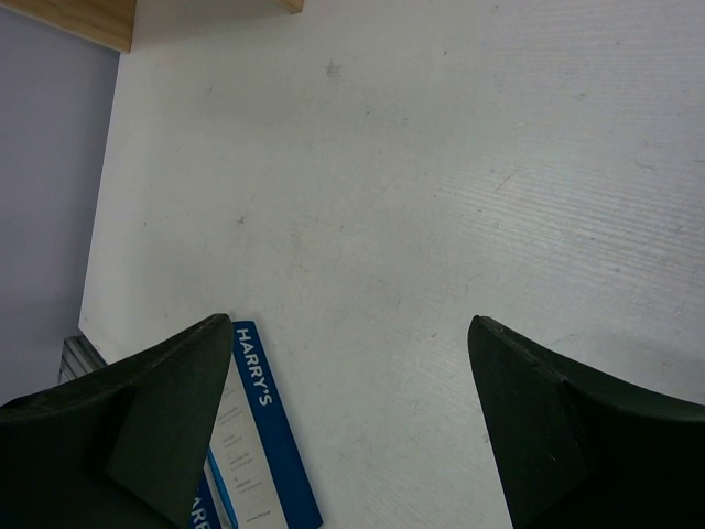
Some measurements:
- How far away does the point at (43, 376) sit from the point where this was shot? Tell me briefly.
- That's 77.0 centimetres.
- How far from the camera would you say the point at (583, 353) is? Tell me briefly.
- The point at (583, 353) sits about 23.3 centimetres away.
- How much farther into the scene does the point at (454, 95) lie than the point at (21, 471)? Tell me briefly.
- Something like 23.2 centimetres.
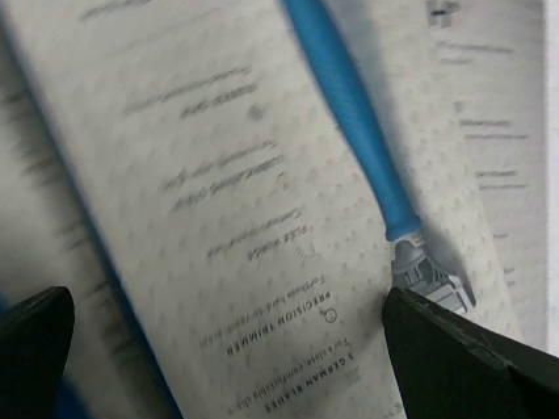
- How far away does the point at (494, 195) sit from the point where this was shot? Tell me briefly.
- That's 21.2 centimetres.
- How far from the camera would you say the point at (295, 373) is? Tell me briefly.
- The point at (295, 373) sits about 14.2 centimetres away.
